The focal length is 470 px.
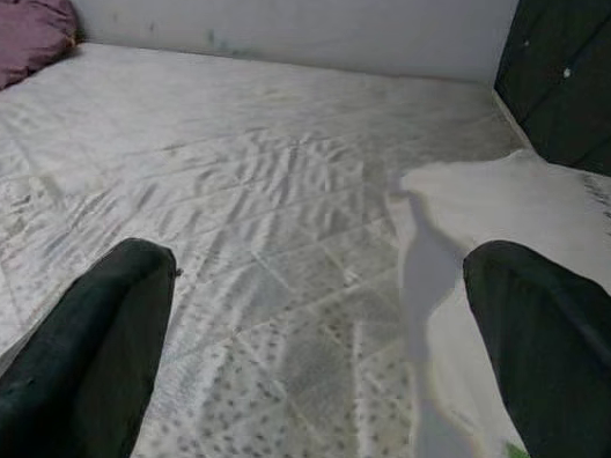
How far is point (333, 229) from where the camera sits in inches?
29.15

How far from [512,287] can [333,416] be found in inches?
16.82

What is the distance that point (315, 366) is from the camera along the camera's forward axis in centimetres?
52.4

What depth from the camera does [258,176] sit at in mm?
854

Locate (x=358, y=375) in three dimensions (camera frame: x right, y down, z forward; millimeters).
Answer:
(58, 162, 526)

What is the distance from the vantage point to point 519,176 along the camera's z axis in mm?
579

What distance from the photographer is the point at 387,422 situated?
0.479m

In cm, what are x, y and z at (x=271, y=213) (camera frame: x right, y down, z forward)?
(-5.5, -2.5, 76.1)

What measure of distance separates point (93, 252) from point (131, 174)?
0.226m

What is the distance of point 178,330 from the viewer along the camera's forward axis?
0.542 metres

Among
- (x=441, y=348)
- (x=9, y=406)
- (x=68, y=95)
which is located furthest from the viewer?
(x=68, y=95)

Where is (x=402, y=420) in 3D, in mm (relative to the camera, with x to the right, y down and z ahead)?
(98, 194, 483)

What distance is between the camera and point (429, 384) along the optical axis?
0.411m

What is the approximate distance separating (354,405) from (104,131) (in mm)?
762

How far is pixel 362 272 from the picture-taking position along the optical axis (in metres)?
0.663

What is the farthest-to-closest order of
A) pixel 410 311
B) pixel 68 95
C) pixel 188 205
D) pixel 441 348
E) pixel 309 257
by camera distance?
pixel 68 95
pixel 188 205
pixel 309 257
pixel 410 311
pixel 441 348

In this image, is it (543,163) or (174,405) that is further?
(543,163)

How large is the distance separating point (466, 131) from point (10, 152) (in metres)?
0.951

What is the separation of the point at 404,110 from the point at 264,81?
0.385 meters

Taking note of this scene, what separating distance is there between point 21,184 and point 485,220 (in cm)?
71.9

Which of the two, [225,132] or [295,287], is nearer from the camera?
[295,287]

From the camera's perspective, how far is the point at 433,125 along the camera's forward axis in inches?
43.58

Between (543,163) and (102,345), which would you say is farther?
(543,163)
